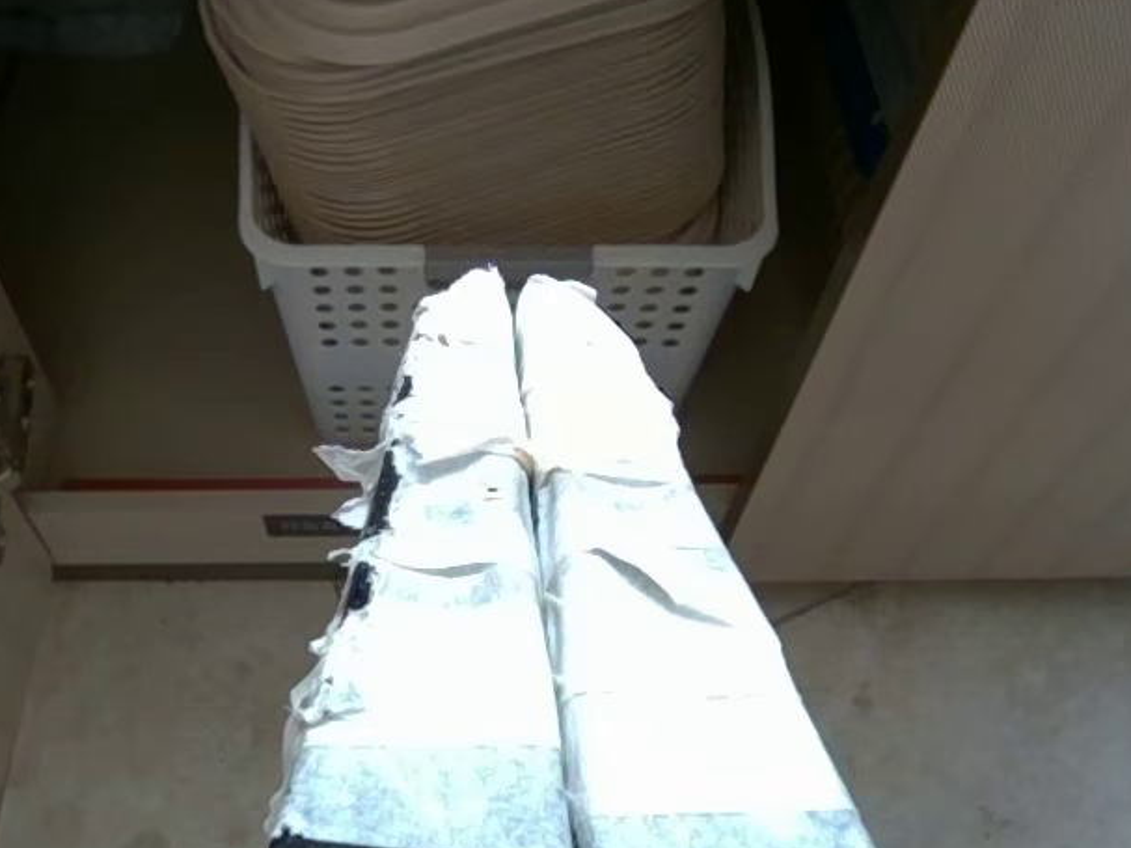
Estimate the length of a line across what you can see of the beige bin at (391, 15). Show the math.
Physical size ≈ 23.1 cm
Endpoints: (204, 15), (723, 15)
Apparent size = 723 - 204 = 519 px
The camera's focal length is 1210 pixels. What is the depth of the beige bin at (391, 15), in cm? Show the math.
Distance = focal length × physical size / apparent size = 1210 × 23.1 / 519 = 53.9 cm
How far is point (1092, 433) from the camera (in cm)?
57.7
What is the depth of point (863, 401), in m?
0.55
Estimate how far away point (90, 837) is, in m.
0.69
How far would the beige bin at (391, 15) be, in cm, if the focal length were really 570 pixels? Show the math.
Distance = focal length × physical size / apparent size = 570 × 23.1 / 519 = 25.4 cm
